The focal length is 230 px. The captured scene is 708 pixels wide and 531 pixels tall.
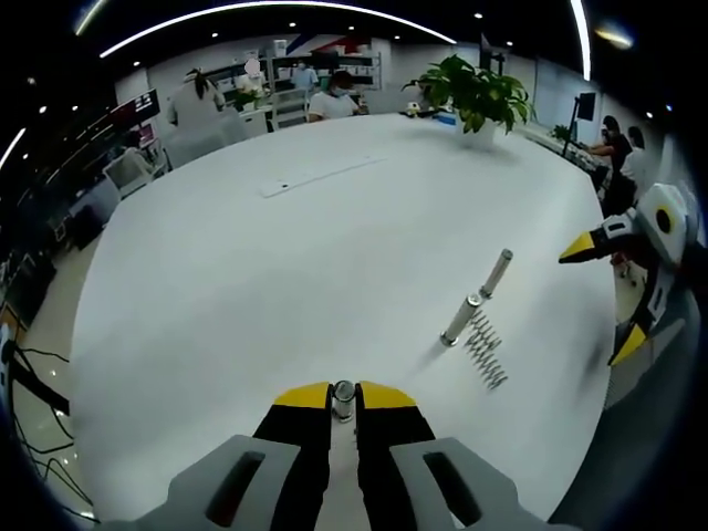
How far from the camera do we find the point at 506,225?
0.309 metres

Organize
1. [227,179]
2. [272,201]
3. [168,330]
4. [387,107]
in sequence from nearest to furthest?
[168,330] → [272,201] → [227,179] → [387,107]

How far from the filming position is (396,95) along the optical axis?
1.139 metres

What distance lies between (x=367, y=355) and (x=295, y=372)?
60mm

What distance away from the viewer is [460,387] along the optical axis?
157 millimetres

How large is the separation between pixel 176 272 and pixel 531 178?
33.35 inches

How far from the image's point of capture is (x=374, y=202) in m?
0.347

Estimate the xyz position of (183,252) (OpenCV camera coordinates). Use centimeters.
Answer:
(-24.7, -3.4, 28.5)

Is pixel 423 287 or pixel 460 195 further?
pixel 460 195

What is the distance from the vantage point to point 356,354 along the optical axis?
18.4 cm

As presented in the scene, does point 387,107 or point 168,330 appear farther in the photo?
point 387,107

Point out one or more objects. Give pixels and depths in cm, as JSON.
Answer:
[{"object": "potted plant", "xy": [476, 93], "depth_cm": 45.4}]

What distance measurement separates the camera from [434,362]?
17.5 centimetres

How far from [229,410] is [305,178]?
0.404m

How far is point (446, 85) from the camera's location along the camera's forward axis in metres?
0.498

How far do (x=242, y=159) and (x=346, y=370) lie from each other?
63.8cm

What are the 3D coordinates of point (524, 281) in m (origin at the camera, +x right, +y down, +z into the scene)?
(0.216, 0.008, 0.229)

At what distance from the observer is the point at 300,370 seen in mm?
175
